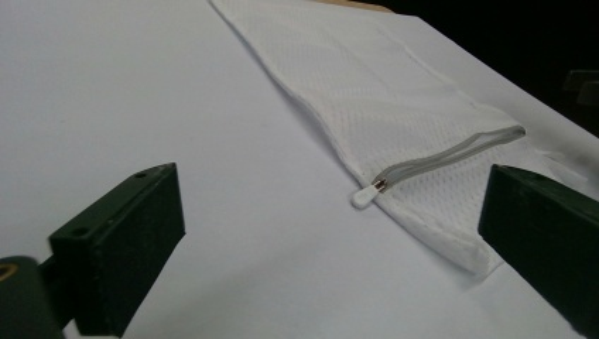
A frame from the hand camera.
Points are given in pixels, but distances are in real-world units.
(1) dist pixel <425, 264> to pixel <109, 64>?
Solution: roughly 10.5 inches
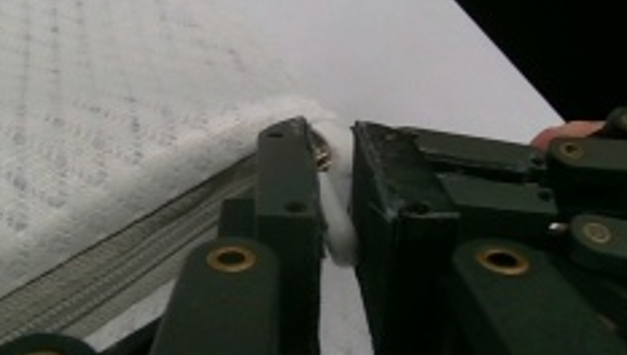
(2) dist pixel <364, 350> to pixel <491, 189>?
Solution: roughly 3.2 inches
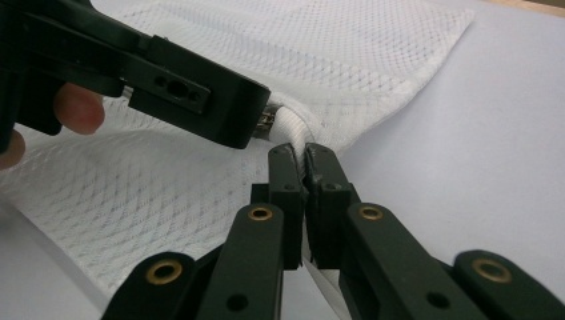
(3) dist pixel <415, 200> to pixel <525, 39>?
Solution: roughly 8.7 inches
